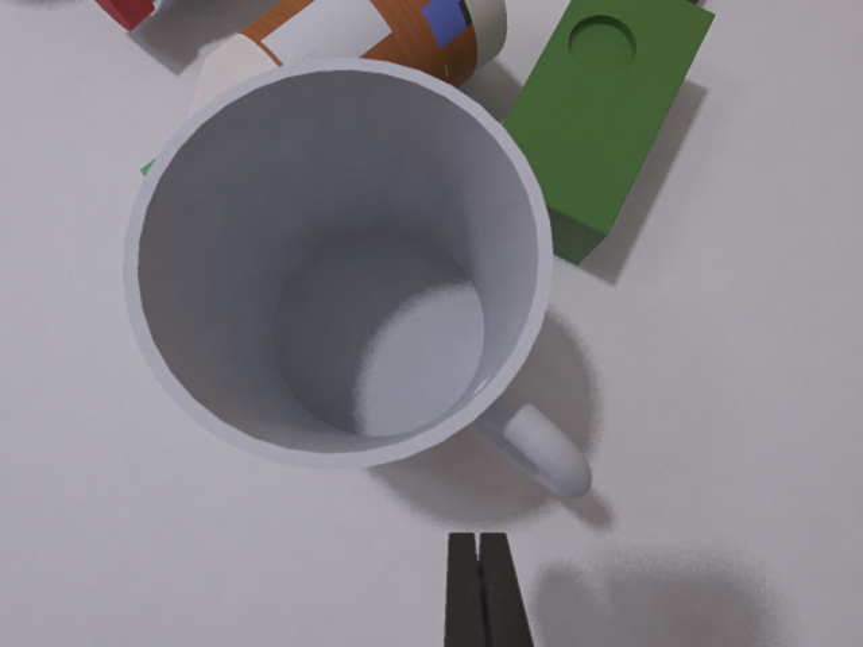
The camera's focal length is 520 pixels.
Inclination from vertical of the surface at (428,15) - 54 degrees
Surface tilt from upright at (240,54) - 73 degrees
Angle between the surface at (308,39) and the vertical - 85 degrees
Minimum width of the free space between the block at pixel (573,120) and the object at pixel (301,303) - 18mm
